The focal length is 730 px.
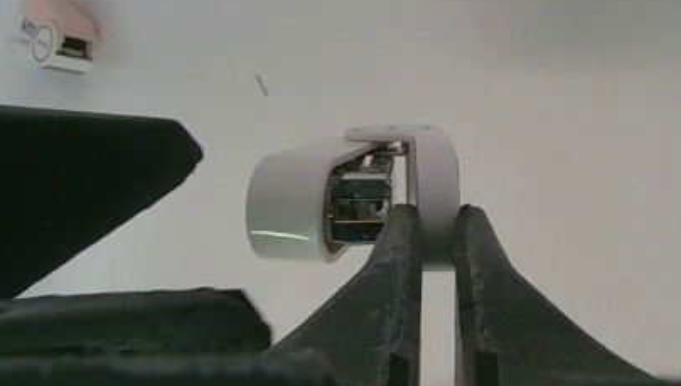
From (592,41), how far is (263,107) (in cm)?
16.3

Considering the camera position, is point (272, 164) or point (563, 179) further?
point (563, 179)

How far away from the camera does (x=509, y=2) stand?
0.259 m

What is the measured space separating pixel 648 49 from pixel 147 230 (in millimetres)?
276

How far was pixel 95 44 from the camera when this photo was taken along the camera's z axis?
0.439m

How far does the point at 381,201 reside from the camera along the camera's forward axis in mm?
146

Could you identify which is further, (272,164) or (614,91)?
(614,91)

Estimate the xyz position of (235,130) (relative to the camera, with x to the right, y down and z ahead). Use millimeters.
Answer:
(-49, -31, 359)

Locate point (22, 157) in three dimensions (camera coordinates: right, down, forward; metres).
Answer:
(-0.067, -0.008, 0.167)

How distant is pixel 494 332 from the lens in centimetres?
8.3

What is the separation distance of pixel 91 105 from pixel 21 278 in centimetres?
28.3

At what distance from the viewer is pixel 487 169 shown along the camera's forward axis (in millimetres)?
264

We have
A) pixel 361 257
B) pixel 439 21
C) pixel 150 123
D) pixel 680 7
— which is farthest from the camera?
pixel 361 257

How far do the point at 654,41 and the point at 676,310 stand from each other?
0.286 ft

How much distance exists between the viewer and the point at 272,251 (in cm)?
15.5

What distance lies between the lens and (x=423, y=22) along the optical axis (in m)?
0.286

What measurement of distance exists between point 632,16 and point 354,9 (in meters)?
0.124

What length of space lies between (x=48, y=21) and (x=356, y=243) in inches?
13.67

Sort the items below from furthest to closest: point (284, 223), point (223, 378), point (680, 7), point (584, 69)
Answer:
point (584, 69) → point (680, 7) → point (284, 223) → point (223, 378)

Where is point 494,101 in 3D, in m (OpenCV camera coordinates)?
(0.058, -0.034, 0.263)

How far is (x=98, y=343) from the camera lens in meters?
0.102

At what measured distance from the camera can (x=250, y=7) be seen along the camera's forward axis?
355mm

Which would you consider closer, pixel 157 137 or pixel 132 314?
pixel 132 314
